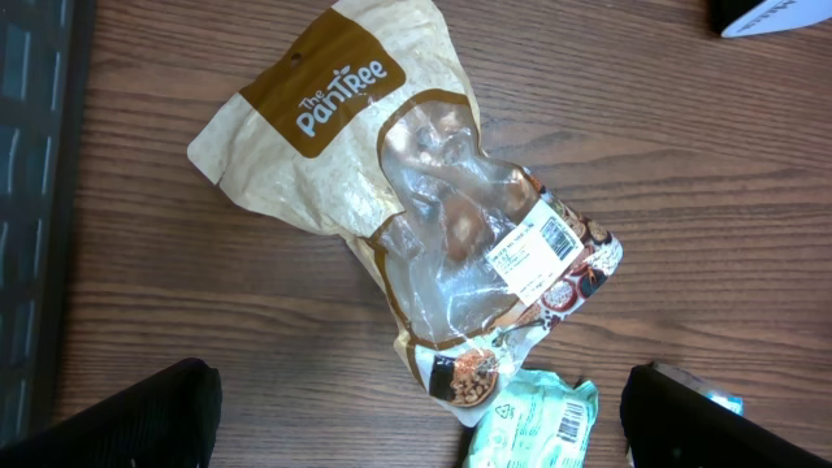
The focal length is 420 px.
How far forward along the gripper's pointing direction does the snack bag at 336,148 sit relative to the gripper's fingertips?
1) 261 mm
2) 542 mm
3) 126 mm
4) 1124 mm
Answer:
3) 126 mm
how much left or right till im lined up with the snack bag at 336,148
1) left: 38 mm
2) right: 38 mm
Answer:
1) left: 38 mm
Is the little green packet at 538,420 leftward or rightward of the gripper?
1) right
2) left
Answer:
1) right
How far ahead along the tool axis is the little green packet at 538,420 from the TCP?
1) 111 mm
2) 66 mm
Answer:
1) 111 mm
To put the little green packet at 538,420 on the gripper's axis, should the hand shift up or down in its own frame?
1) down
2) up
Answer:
1) down
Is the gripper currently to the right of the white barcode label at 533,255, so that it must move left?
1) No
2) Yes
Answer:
1) No
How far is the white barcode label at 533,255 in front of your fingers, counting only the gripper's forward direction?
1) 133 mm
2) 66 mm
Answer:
1) 133 mm
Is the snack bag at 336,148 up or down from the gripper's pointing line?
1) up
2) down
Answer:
1) up
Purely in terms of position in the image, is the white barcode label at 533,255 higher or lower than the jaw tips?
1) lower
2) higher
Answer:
2) higher
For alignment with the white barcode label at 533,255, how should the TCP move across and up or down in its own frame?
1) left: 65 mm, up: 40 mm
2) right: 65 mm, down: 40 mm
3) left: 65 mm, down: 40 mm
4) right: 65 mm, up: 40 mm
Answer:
2) right: 65 mm, down: 40 mm
